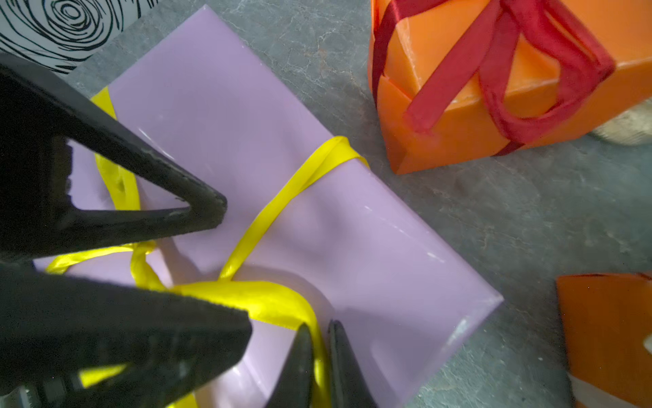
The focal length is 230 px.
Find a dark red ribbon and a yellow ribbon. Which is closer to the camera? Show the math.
Dark red ribbon: pixel (483, 50), depth ≈ 13.3 cm
Yellow ribbon: pixel (275, 305), depth ≈ 9.7 cm
Depths: 9.7 < 13.3
Closer: yellow ribbon
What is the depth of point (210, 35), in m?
0.149
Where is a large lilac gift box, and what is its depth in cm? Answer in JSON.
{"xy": [347, 247], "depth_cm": 10.4}
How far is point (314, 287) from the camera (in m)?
0.102
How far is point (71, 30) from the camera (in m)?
0.371
